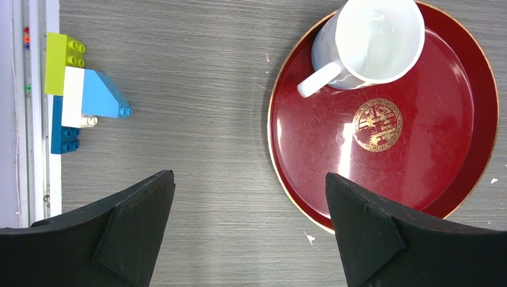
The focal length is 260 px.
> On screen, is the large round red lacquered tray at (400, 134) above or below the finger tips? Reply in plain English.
The large round red lacquered tray at (400, 134) appears above the finger tips in the image.
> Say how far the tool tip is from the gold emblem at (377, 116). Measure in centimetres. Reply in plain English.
The gap between the jaw tips and the gold emblem at (377, 116) is about 25.9 centimetres.
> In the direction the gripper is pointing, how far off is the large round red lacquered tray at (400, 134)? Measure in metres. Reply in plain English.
In the gripper's forward direction, the gap from the tips to the large round red lacquered tray at (400, 134) measures 0.150 metres.
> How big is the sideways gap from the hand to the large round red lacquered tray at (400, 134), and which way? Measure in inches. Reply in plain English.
The lateral offset of the large round red lacquered tray at (400, 134) from the gripper fingertips is 7.9 inches right.
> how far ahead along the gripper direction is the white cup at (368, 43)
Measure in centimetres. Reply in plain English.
Moving straight along its axis, the tool tip reaches the level of the white cup at (368, 43) after 20.9 centimetres.
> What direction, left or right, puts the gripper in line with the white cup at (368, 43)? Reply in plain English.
The side of the gripper that the white cup at (368, 43) is on is the right.
